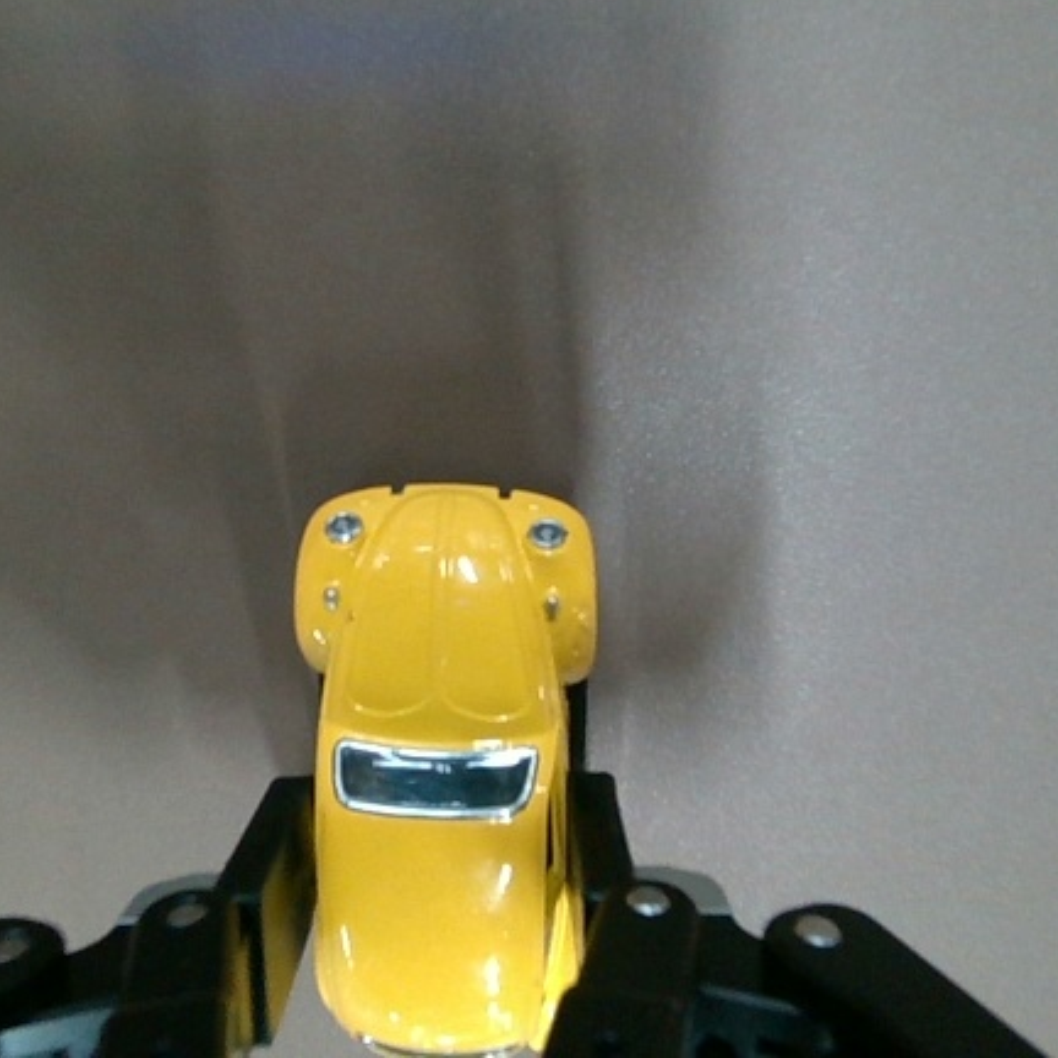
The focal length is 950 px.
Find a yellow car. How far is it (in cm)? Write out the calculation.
Position in the image: (442, 598)
Opposite edges: (317, 770), (566, 770)
Apparent span = 566 - 317 = 249 px
Real span ~ 3.4 cm
Distance = focal length * real span / apparent span = 950 * 3.4 / 249 = 13.0 cm
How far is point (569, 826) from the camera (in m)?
0.141
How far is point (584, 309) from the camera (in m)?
0.146
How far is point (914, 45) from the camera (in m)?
0.135
